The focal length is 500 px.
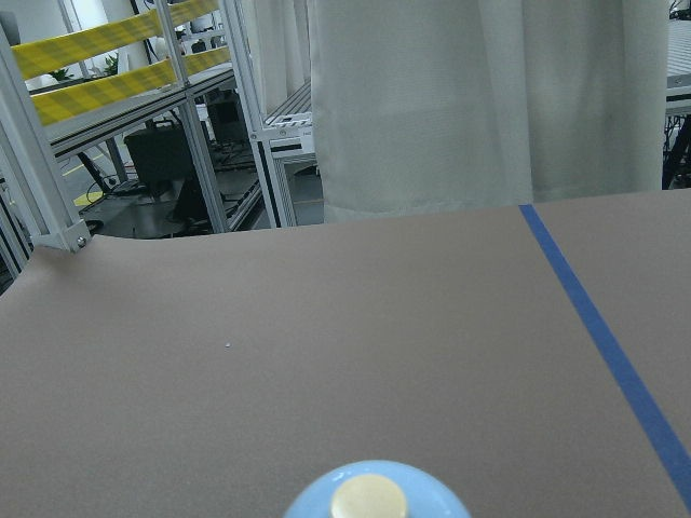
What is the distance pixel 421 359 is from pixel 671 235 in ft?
0.638

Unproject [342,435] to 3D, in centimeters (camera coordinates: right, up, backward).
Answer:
(-0.1, -7.5, -21.5)

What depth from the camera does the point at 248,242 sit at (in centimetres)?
41.7

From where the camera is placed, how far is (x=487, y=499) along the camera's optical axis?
0.177m

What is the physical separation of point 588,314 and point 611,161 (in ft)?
2.581

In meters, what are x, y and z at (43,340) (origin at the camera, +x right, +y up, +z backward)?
(-0.196, -0.052, -0.325)

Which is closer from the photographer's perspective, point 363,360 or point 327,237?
point 363,360

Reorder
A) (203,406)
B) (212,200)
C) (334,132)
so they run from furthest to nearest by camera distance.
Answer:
1. (212,200)
2. (334,132)
3. (203,406)

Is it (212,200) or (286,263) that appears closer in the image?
(286,263)

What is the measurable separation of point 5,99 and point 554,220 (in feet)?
1.366

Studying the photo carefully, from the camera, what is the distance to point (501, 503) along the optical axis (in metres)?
0.175

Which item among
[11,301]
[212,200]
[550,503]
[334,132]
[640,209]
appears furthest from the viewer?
[212,200]

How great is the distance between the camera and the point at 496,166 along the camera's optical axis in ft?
2.994

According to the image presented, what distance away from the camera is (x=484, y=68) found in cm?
86.4

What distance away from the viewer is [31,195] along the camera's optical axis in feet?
1.347

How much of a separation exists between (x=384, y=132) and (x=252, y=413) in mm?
783

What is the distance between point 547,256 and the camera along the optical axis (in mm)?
321

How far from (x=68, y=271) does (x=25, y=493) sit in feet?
0.784

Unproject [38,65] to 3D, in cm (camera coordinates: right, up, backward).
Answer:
(-82.7, 52.8, -134.3)

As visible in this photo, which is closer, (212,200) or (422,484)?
(422,484)

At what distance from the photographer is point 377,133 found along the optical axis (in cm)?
94.4

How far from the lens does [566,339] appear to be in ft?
0.810

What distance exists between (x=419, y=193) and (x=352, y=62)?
27.9 centimetres
